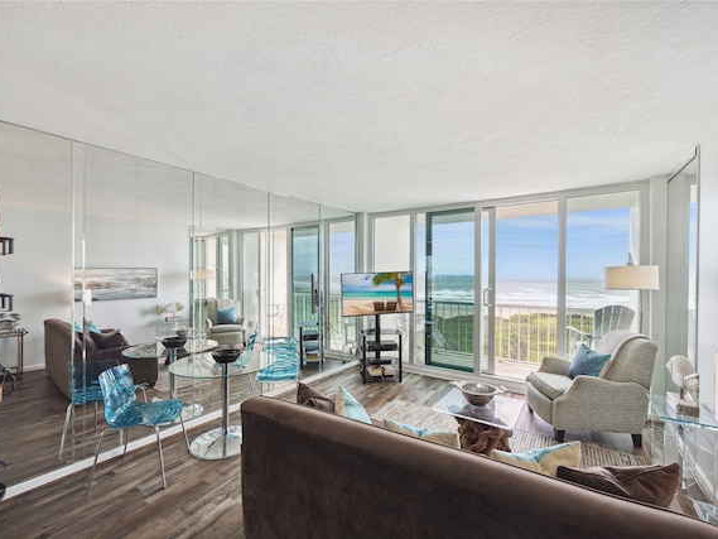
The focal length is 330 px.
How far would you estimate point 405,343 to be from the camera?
5.11 m

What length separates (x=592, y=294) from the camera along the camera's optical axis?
12.5ft

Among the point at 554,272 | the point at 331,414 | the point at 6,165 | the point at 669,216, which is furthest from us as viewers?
the point at 554,272

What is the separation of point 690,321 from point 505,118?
7.25 feet

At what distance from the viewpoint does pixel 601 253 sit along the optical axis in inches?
148

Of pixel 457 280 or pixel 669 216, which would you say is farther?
pixel 457 280

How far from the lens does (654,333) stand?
11.0 ft

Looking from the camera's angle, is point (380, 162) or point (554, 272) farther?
point (554, 272)

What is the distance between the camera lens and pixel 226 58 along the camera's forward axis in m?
1.44

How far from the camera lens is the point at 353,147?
2.49 metres

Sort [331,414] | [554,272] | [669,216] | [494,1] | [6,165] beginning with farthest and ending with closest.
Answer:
1. [554,272]
2. [669,216]
3. [6,165]
4. [331,414]
5. [494,1]

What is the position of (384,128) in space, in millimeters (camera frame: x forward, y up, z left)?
(2151, 923, -166)

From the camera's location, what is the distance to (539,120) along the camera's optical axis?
80.4 inches

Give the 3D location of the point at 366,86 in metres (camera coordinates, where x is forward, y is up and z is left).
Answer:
(1.66, 0.92, -0.04)

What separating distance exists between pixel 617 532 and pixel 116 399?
2.83 meters

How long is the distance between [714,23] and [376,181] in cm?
249

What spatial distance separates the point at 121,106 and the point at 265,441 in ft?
6.51

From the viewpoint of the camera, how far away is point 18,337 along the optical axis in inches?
86.8

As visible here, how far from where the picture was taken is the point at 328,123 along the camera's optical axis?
6.80 feet

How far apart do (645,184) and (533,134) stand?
219 centimetres

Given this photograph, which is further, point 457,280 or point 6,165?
point 457,280

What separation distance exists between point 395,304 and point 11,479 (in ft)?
12.7

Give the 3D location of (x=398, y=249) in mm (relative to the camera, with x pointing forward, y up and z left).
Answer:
(5246, 322, -624)
